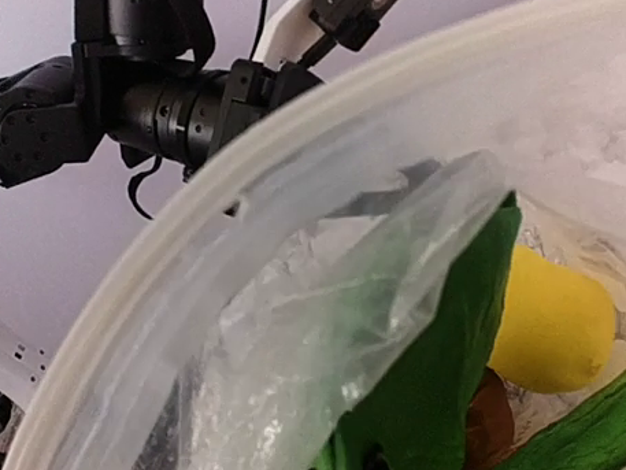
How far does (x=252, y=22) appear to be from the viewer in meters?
0.482

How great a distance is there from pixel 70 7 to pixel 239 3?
0.189 meters

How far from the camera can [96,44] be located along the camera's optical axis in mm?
234

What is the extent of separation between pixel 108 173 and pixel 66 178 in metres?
0.060

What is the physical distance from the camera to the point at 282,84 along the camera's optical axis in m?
0.182

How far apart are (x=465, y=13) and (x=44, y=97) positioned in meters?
0.468

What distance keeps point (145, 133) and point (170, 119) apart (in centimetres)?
2.3

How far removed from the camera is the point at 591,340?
20.9 cm

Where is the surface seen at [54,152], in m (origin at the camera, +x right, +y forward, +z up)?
(-0.154, 0.250, 0.049)

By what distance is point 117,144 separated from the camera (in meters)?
0.533

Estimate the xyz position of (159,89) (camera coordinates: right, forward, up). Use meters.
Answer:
(-0.085, 0.246, 0.081)

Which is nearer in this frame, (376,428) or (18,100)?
(376,428)

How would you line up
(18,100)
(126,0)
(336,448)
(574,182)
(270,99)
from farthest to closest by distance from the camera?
(574,182) > (18,100) > (126,0) > (270,99) > (336,448)

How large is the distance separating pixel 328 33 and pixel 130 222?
1.478ft

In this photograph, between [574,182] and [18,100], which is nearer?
[18,100]

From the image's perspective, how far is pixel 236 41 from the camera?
1.602 feet

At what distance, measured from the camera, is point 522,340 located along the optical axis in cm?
21.5

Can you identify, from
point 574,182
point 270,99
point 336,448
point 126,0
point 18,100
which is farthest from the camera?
point 574,182

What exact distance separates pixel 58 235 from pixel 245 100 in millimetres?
501

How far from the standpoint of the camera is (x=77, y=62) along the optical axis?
24.0cm

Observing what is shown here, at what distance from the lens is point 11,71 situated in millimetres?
454

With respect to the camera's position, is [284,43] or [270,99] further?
[284,43]

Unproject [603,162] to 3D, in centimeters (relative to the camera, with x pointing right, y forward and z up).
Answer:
(19.8, 28.0, 5.1)
